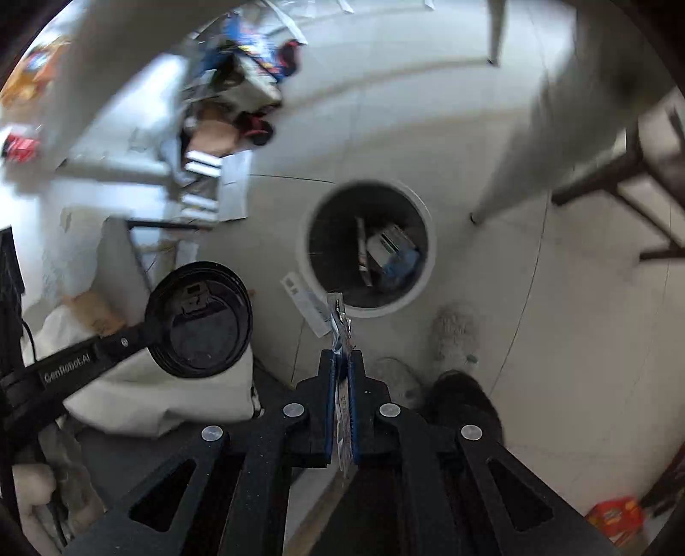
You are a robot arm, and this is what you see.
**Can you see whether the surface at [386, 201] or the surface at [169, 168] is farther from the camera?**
surface at [169, 168]

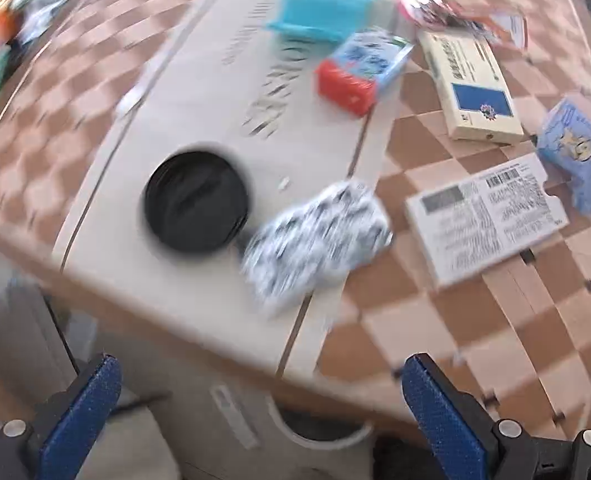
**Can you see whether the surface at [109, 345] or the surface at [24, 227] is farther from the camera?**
surface at [109, 345]

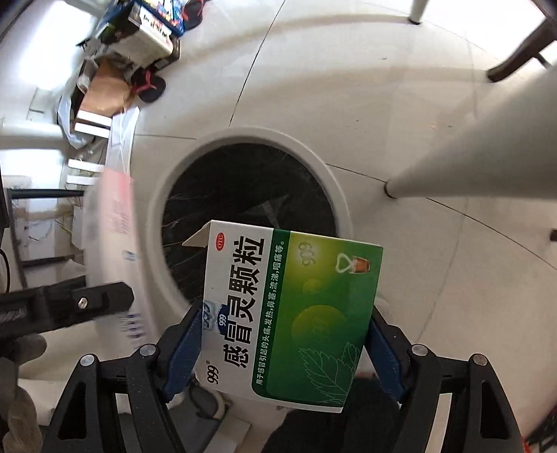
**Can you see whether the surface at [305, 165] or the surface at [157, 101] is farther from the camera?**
surface at [157, 101]

